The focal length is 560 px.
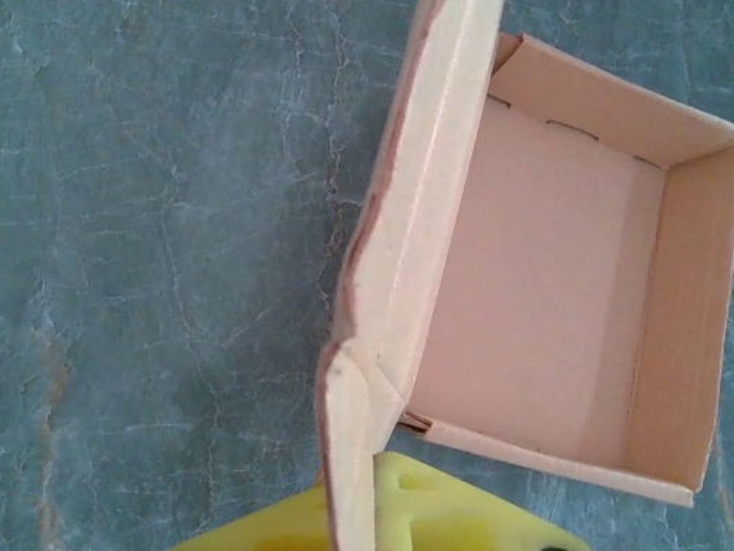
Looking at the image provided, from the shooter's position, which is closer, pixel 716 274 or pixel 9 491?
pixel 9 491

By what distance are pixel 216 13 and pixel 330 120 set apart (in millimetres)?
63

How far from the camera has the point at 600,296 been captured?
0.242m

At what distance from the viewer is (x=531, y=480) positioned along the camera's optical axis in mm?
221

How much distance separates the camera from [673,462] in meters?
0.212

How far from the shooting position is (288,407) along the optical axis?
20.4 cm

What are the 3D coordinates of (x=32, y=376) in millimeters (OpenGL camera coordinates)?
(-112, -34, -185)

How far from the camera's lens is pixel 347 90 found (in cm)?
23.3

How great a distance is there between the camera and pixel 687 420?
0.699 feet

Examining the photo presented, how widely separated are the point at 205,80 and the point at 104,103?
0.038 meters

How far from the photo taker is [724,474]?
242 mm

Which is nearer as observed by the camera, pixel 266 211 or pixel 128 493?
pixel 128 493

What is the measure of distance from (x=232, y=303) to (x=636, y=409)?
17.2cm

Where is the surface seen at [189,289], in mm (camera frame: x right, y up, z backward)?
(-64, -5, -203)

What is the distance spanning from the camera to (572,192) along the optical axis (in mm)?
248

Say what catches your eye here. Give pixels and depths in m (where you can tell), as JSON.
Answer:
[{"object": "lid", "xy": [414, 192]}, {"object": "tray", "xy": [556, 292], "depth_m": 0.237}]

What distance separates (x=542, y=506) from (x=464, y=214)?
4.76 inches
